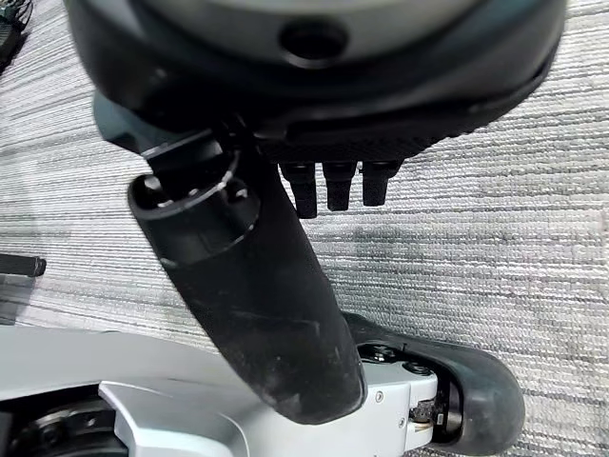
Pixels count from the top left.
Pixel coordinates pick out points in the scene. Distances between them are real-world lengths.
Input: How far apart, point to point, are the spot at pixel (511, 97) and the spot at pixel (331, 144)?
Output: 1.3 inches
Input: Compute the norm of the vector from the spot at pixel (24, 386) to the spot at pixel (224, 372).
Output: 2.3 inches
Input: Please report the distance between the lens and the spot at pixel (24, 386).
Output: 2.9 inches
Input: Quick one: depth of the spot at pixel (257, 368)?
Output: 3.2 inches
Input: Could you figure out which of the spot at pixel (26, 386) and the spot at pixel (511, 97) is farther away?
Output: The spot at pixel (26, 386)
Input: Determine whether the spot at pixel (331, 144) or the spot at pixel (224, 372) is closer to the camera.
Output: The spot at pixel (331, 144)
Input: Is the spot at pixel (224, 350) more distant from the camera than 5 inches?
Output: No
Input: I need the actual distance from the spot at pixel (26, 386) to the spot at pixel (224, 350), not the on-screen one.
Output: 2.0 inches
